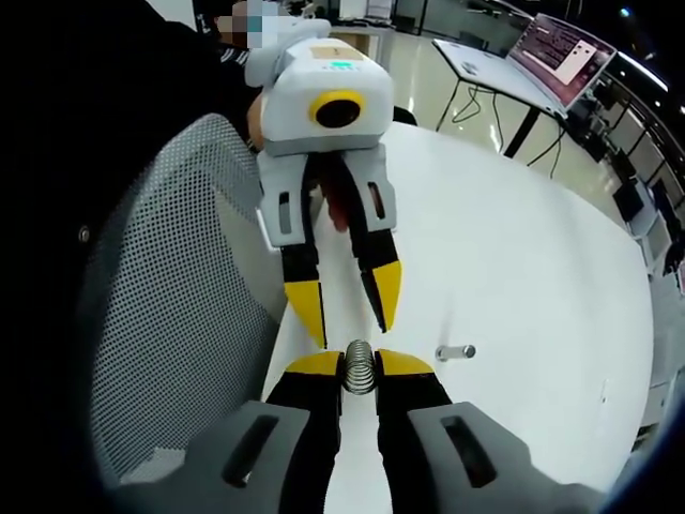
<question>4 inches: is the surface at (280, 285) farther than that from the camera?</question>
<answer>Yes</answer>
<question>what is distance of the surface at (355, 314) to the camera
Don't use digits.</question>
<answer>Nine inches</answer>
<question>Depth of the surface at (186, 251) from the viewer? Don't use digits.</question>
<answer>Six inches</answer>
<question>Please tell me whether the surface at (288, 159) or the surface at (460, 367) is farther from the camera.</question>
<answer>The surface at (460, 367)</answer>
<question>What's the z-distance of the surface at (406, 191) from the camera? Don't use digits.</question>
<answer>Twelve inches</answer>
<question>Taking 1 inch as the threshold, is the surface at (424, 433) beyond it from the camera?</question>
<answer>Yes</answer>
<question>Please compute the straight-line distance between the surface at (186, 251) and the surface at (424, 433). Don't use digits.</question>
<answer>Seven inches</answer>
